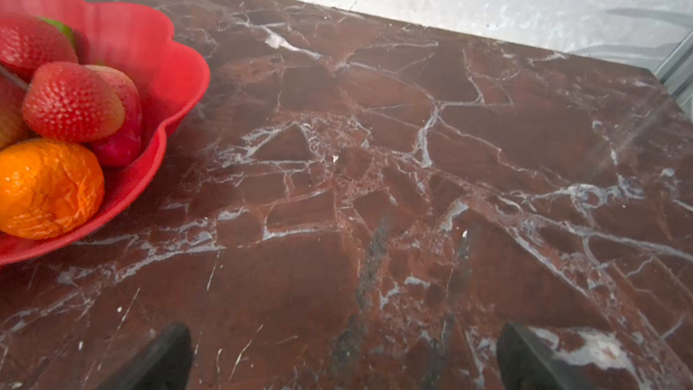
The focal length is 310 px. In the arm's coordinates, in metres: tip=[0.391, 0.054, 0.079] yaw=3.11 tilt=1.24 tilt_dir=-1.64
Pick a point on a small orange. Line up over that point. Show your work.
Small orange: pixel (40, 193)
Spot straight below the gripper: (323, 388)
Gap right in the picture ~ -0.140 m
Gap up in the picture ~ 0.065 m
Picture right, in the arm's axes = (cos(yaw), sin(yaw)) = (cos(3.11), sin(3.11)) = (-1.000, 0.032)
Picture up, in the arm's axes = (-sin(yaw), cos(yaw)) = (-0.032, -1.000)
Move = gap right * picture right + gap up * picture up = -0.140 * (-1.000, 0.032) + 0.065 * (-0.032, -1.000) = (0.138, -0.069) m
Goal = tip + move = (0.391, 0.054) + (0.138, -0.069) = (0.529, -0.015) m
Distance to move = sqrt(0.138**2 + (-0.069)**2) = 0.154 m
Lined up before moving (within 0.02 m)? 0.154 >= 0.02, so no
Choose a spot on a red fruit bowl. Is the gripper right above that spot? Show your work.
Red fruit bowl: pixel (123, 33)
Spot straight below the gripper: (323, 388)
Gap right in the picture ~ -0.168 m
Gap up in the picture ~ 0.212 m
Picture right, in the arm's axes = (cos(yaw), sin(yaw)) = (cos(3.11), sin(3.11)) = (-1.000, 0.032)
Picture up, in the arm's axes = (-sin(yaw), cos(yaw)) = (-0.032, -1.000)
Move = gap right * picture right + gap up * picture up = -0.168 * (-1.000, 0.032) + 0.212 * (-0.032, -1.000) = (0.161, -0.217) m
Goal = tip + move = (0.391, 0.054) + (0.161, -0.217) = (0.552, -0.163) m
Distance to move = sqrt(0.161**2 + (-0.217)**2) = 0.270 m
Lined up (within 0.02 m)? 0.270 >= 0.02, so no
